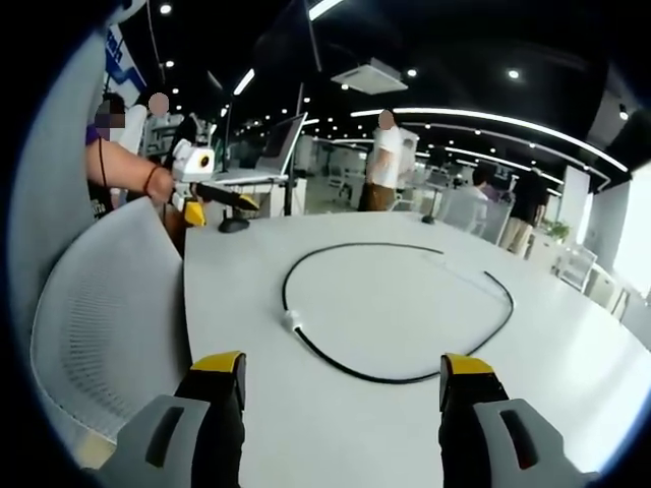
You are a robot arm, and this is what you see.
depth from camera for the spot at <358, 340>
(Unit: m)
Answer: About 0.271 m.
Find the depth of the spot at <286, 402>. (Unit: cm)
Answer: 17.3 cm, roughly.
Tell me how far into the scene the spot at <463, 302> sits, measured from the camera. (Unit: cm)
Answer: About 38.0 cm from the camera.
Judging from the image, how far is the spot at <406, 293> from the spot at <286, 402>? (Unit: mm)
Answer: Around 296 mm.
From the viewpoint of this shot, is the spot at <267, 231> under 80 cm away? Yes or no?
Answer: Yes.
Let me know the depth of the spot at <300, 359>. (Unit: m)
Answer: 0.229 m, roughly.
